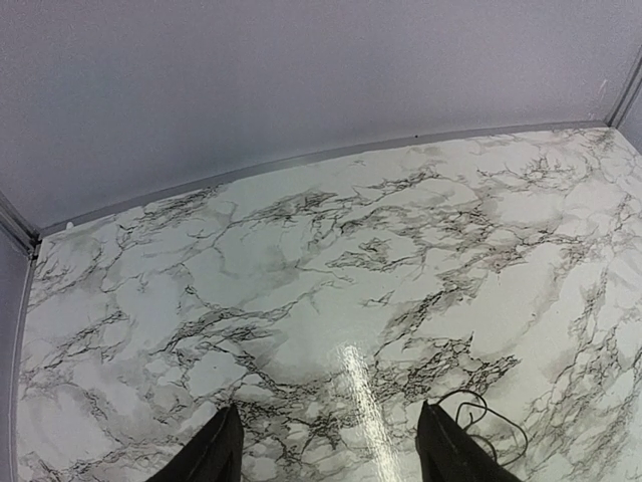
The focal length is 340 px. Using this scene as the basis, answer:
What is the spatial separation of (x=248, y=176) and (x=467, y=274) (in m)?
0.30

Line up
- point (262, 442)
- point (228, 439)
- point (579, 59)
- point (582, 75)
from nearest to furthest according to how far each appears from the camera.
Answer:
point (228, 439)
point (262, 442)
point (579, 59)
point (582, 75)

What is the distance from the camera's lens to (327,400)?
0.893ft

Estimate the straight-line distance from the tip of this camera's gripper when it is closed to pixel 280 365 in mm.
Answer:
210

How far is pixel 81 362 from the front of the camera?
28.5 cm

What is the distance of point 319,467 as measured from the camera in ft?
0.78

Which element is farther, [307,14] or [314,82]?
[314,82]

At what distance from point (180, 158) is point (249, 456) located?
0.36 metres

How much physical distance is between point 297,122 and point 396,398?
1.132 ft

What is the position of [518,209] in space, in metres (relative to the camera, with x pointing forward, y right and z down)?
(0.390, 0.248, -0.050)

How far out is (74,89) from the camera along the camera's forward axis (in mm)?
283

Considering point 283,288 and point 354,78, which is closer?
point 283,288

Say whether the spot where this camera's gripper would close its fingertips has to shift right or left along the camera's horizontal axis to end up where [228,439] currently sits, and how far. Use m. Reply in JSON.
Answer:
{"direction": "left", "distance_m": 0.028}

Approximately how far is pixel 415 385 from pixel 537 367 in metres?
0.13

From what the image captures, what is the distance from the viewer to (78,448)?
233 mm

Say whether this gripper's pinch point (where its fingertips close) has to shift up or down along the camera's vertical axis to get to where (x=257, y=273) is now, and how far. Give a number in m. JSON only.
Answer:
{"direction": "up", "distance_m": 0.027}

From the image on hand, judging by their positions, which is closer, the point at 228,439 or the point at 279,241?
the point at 228,439

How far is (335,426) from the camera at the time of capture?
10.17 inches

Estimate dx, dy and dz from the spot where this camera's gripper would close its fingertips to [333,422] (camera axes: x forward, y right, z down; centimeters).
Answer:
(16.8, 0.4, 9.4)

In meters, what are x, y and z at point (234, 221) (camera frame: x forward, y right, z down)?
(0.386, -0.109, -0.031)

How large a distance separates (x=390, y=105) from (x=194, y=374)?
408 millimetres

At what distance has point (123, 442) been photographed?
24.3cm

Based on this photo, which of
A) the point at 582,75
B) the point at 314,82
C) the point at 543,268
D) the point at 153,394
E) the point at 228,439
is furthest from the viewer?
the point at 582,75

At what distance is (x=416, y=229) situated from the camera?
0.37m

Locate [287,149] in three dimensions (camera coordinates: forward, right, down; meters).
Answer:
(0.452, -0.055, -0.136)

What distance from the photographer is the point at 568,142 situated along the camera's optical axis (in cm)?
48.1

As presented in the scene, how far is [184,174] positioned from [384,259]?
0.29 metres
